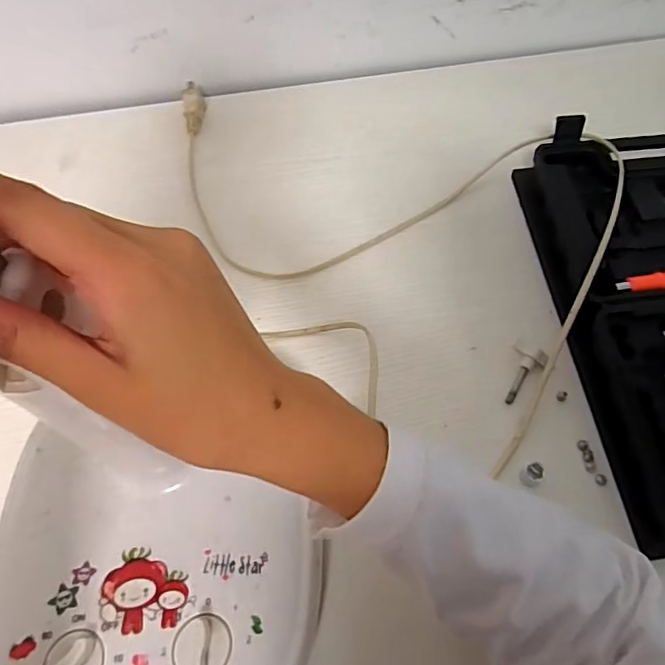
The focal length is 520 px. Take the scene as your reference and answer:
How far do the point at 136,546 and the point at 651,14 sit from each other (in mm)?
708

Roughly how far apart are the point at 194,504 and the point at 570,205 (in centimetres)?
36.7

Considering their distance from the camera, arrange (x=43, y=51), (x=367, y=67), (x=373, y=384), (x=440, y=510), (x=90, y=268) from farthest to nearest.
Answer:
1. (x=367, y=67)
2. (x=43, y=51)
3. (x=373, y=384)
4. (x=440, y=510)
5. (x=90, y=268)

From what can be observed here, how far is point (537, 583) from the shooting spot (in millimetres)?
222

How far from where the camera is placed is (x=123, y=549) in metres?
0.32

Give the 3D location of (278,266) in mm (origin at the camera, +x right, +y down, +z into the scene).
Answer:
(-45, -58, 456)

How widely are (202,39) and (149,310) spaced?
1.490 ft

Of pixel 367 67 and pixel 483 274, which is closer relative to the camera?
pixel 483 274

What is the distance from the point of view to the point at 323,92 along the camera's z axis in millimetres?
562

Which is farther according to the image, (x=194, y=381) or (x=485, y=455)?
(x=485, y=455)

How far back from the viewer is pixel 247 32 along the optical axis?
51.7 cm

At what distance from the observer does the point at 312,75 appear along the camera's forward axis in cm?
55.9

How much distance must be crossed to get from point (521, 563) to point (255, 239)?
0.34m

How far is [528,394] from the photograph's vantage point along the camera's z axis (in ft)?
1.25

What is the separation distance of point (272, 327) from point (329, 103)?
10.92 inches

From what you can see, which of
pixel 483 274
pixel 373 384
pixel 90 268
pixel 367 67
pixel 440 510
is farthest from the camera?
pixel 367 67

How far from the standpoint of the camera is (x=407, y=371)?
0.40 meters

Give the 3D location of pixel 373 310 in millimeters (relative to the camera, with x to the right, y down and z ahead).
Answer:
(34, -18, 421)

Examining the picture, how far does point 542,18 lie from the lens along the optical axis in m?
0.53

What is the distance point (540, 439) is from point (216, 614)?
0.23 metres

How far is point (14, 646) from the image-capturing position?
303mm

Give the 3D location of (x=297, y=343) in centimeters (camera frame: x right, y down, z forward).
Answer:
(-2.7, 0.8, 42.1)

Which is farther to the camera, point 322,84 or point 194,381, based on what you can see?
point 322,84
